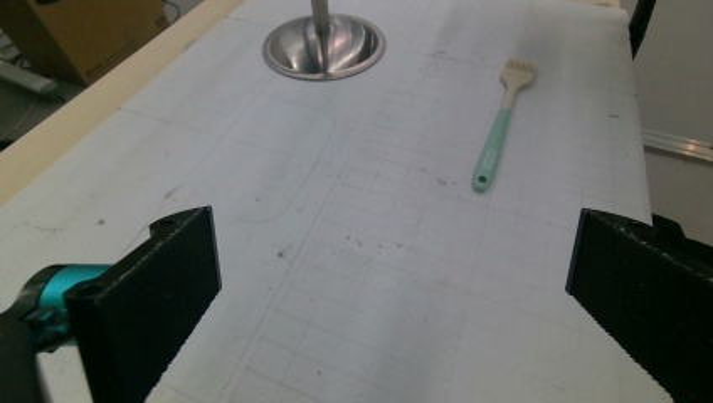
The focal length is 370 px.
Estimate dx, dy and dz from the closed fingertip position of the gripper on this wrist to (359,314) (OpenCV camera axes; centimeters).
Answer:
(-0.8, 6.9, 13.3)

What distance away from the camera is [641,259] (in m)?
0.062

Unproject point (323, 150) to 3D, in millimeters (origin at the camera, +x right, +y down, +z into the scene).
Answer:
(-31, -47, 338)

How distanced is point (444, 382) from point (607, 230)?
7.16 inches

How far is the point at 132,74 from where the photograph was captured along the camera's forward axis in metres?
0.436

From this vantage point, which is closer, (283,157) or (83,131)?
(283,157)

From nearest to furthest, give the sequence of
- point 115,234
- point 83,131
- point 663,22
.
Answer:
point 115,234
point 83,131
point 663,22

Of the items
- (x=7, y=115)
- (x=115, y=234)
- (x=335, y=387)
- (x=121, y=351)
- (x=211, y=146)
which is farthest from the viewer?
(x=7, y=115)

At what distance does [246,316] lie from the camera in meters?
0.247

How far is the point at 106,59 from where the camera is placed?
4.624ft

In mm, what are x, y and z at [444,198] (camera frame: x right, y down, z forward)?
(73, -2, 302)

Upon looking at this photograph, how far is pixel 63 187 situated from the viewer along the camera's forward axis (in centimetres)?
31.9

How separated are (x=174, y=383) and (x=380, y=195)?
7.68 inches

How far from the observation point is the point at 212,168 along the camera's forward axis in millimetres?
328

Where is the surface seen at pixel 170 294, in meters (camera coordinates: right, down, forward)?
(-0.037, 0.018, 0.072)

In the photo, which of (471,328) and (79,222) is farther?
(79,222)

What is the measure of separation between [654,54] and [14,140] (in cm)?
210.5

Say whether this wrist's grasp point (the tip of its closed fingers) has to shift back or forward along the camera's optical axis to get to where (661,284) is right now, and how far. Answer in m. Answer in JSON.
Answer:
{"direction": "back", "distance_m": 0.055}

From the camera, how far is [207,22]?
496mm

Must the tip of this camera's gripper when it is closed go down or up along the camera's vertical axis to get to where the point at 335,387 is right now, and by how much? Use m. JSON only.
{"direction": "down", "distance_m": 0.105}

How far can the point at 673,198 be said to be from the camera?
3.435 feet

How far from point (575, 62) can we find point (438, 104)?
0.596 feet

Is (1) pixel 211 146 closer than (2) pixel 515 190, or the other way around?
(2) pixel 515 190

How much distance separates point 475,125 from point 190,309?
33.0 cm

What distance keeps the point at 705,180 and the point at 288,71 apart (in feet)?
4.266

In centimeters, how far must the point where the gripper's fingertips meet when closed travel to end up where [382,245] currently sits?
16.6

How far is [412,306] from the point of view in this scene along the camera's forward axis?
0.248 meters
